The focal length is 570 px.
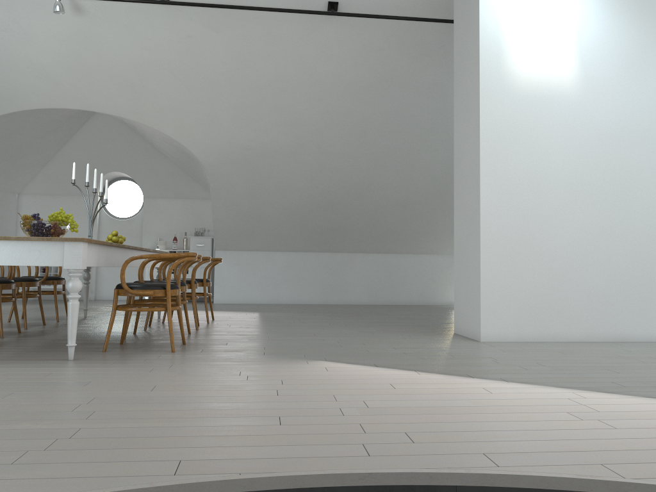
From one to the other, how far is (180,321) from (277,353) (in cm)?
90

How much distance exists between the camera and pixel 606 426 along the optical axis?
2290mm

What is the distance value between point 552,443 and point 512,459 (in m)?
0.27

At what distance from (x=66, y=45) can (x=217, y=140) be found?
7.16 ft

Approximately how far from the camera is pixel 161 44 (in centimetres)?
676

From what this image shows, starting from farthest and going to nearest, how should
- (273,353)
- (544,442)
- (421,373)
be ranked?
(273,353) > (421,373) > (544,442)

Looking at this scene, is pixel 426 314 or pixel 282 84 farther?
pixel 426 314

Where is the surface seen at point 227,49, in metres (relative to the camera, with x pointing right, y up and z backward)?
(-1.21, 2.17, -6.86)

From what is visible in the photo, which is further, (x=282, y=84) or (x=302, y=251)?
(x=302, y=251)

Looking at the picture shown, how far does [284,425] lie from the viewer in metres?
2.24

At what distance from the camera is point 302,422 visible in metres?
2.29

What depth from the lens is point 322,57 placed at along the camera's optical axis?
7.02 meters

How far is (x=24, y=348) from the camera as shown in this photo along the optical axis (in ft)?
13.7

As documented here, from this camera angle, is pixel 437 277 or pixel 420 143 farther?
pixel 437 277

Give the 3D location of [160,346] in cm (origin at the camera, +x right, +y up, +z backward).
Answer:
(-129, -91, -438)

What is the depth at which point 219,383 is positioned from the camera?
3.04 meters

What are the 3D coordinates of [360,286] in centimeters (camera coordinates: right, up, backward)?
(58, -101, -1005)

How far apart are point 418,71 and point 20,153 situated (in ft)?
20.6

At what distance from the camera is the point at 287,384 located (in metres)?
3.03

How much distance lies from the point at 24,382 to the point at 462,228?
394 cm

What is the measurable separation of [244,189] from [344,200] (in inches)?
62.6

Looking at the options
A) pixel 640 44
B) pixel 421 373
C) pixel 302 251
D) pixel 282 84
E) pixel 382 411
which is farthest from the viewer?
pixel 302 251

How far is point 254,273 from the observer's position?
9.86m
